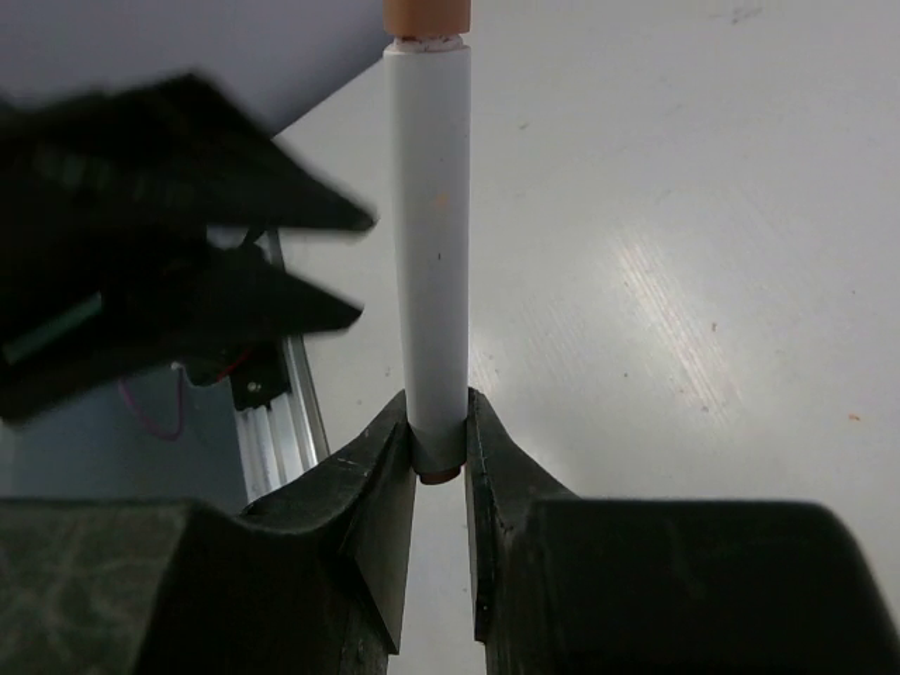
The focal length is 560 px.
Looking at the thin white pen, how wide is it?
roughly 1.2cm
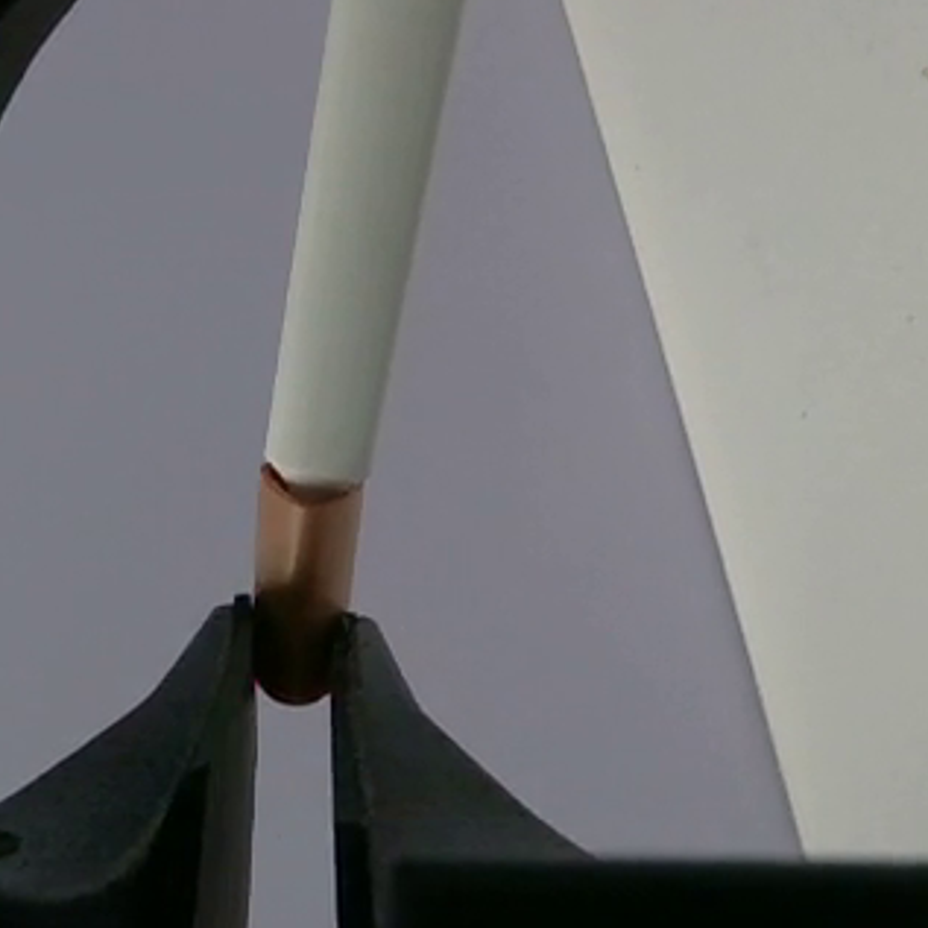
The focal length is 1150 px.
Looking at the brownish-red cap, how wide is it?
roughly 1.1cm
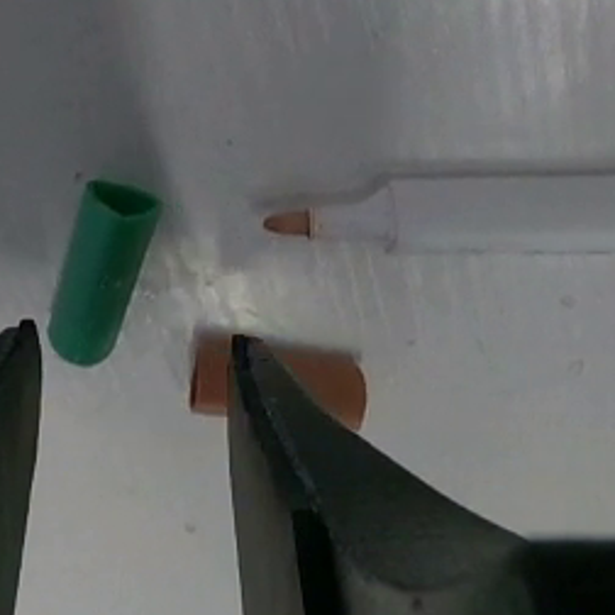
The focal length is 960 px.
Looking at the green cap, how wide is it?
roughly 1.3cm
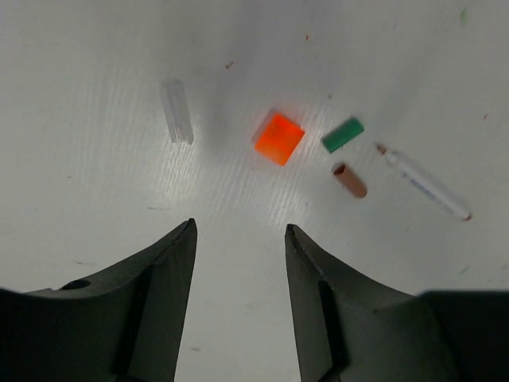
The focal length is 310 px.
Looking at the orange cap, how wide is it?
roughly 2.6cm
